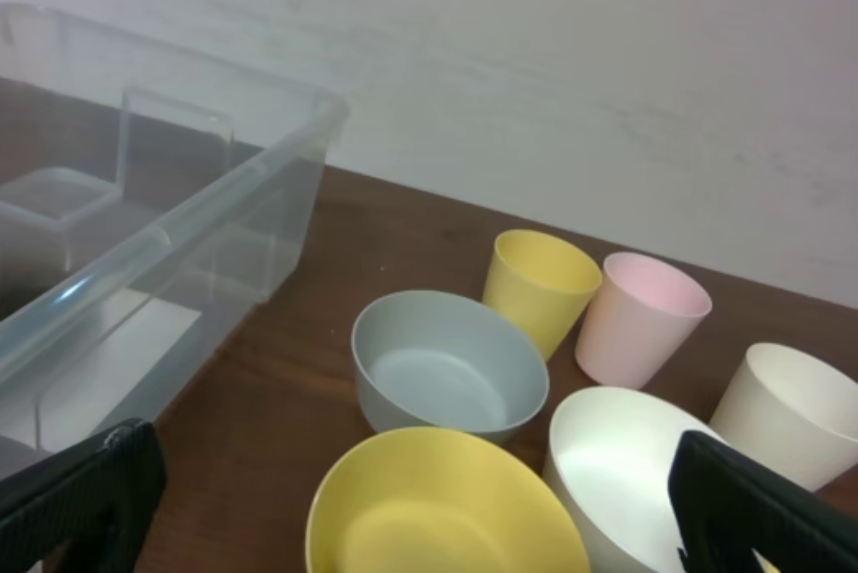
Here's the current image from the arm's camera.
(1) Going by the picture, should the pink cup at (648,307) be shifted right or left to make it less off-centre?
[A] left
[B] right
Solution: [A]
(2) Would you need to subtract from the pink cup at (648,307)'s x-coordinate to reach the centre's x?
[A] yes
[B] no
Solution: [A]
